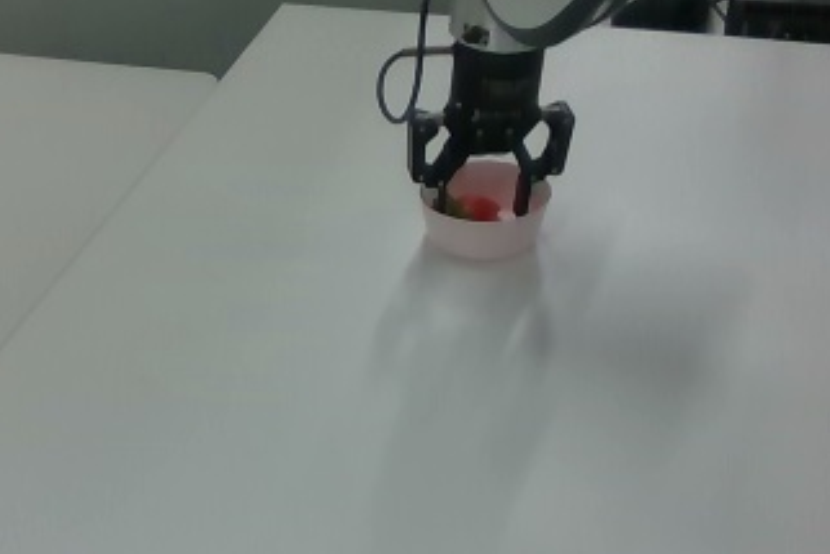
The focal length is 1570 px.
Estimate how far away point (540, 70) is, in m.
1.303
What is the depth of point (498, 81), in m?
1.292
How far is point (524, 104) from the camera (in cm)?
131.0
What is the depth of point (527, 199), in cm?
139.3
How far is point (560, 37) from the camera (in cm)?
113.7
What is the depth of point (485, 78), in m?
1.293
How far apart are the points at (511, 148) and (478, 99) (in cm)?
6.7
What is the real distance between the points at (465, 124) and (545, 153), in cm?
9.1
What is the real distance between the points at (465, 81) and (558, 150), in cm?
11.6
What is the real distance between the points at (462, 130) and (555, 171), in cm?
9.6
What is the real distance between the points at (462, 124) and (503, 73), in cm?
6.8
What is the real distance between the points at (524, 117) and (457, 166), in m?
0.069
